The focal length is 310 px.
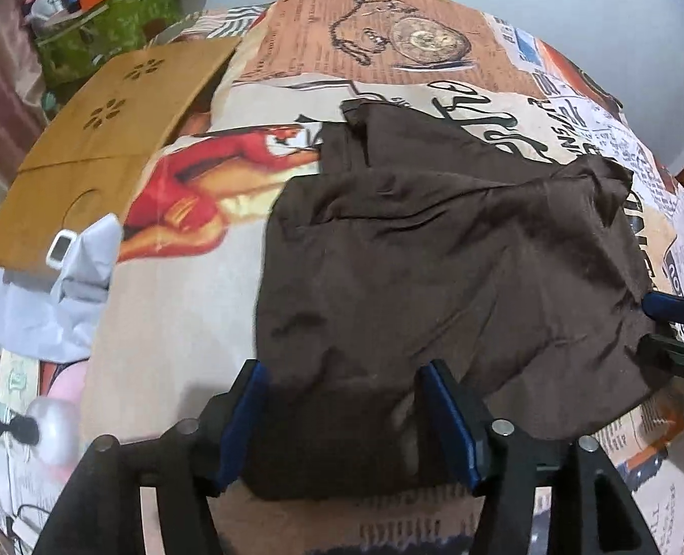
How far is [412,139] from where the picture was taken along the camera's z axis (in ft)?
0.533

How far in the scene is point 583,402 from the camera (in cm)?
10.4

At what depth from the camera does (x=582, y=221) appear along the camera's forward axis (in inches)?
5.60

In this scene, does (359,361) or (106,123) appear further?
(106,123)

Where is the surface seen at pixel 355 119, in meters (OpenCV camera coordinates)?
(0.008, -0.094, 0.168)

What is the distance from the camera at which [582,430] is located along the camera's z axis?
97 millimetres

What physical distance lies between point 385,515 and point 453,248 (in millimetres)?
123

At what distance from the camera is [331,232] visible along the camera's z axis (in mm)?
141

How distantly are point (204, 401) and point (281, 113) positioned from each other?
272 millimetres

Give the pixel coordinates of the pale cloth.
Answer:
(57,296)

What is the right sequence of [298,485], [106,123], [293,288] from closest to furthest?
[298,485]
[293,288]
[106,123]

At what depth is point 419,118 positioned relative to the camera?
170 millimetres

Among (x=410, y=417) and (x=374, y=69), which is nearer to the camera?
(x=410, y=417)

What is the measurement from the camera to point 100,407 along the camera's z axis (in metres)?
0.117

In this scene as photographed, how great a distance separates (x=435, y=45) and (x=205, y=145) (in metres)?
0.397

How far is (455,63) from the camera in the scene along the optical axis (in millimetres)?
349

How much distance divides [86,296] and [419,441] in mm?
288

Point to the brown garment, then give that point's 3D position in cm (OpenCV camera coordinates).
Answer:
(446, 266), at (4.8, -0.5, 13.7)

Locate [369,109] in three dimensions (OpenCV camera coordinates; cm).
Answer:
(1.6, -10.0, 16.6)
